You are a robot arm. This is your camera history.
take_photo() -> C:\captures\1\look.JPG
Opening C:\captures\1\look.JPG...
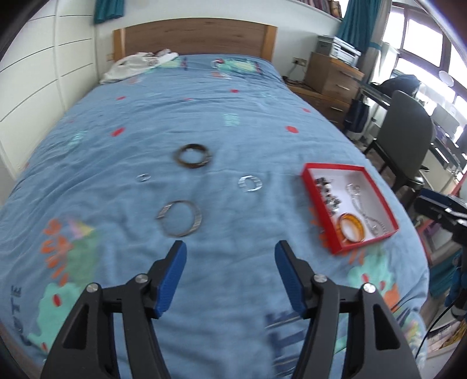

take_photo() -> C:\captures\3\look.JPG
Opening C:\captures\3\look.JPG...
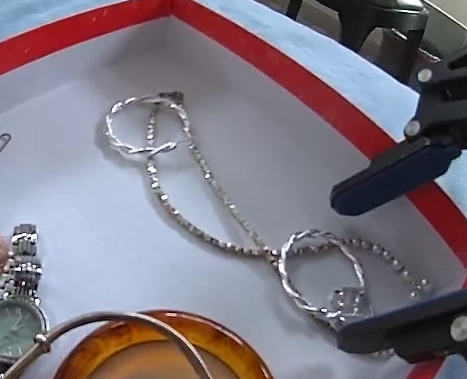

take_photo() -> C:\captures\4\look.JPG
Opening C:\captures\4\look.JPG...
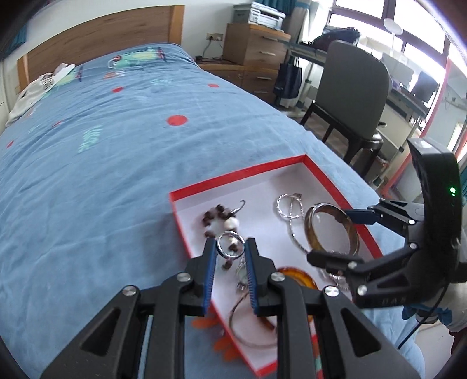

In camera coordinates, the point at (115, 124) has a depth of 32.0 centimeters.
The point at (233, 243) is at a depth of 12.1 centimeters.
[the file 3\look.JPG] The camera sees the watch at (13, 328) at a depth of 11.2 centimeters.
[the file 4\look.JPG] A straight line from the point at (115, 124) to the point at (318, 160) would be 44.5 centimeters long.
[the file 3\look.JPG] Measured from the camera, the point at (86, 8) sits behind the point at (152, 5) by 6.3 centimeters.
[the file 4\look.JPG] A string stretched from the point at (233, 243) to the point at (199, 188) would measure 9.9 centimeters.
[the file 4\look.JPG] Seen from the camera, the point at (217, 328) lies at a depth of 13.7 centimeters.
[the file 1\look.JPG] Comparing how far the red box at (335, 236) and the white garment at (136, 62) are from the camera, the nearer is the red box.
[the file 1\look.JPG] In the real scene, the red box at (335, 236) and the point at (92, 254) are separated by 41.8 centimeters, point to point.
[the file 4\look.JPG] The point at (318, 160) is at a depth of 32.4 centimeters.
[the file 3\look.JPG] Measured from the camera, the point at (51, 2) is 27.2 centimeters away.
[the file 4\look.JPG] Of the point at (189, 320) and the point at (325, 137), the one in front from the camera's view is the point at (189, 320).
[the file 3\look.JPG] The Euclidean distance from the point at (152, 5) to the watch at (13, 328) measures 17.7 centimeters.
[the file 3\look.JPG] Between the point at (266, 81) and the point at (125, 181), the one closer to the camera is the point at (125, 181).
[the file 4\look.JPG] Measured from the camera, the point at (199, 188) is 20.2 centimeters away.
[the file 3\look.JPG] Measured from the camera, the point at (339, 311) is 15.2 centimeters away.
